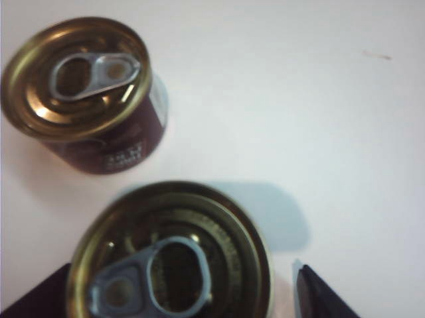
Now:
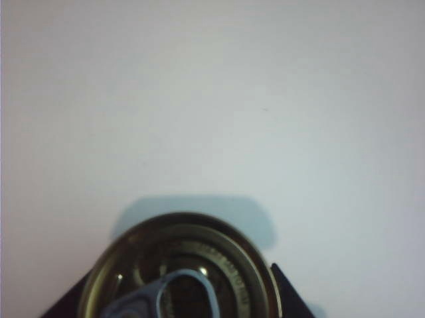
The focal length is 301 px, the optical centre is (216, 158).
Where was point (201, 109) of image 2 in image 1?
out of view
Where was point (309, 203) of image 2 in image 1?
[218, 32]
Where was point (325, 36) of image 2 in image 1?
out of view
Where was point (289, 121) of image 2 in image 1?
out of view
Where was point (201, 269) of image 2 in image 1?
moved
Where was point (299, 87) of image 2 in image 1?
out of view
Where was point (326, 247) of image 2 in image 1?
[234, 66]
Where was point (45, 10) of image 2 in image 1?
out of view
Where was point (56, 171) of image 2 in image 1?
out of view
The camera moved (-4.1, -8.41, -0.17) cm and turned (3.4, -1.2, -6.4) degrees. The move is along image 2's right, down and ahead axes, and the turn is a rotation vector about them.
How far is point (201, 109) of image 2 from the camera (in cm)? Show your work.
Same point in image 1: out of view, so can't triangulate
Estimated depth ≈ 20.2 cm
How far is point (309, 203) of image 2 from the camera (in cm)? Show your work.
Same point in image 1: (218, 32)
Lens distortion: small
Without the rotation = (218, 32) rotated by (-3.4, 1.2, 6.4) degrees = (237, 54)
Disparity in y = 54 - 203 = -149 px
Pixels from centre = 54 - 158 = -104 px
Depth = (focal length × move down - pixels from centre × move ahead) / disparity = (301 × (-8.41) - (-104) × (-0.17)) / (-149) = (-2531.41 - 17.68) / (-149) = -2549.09 / (-149) = 17.1 cm
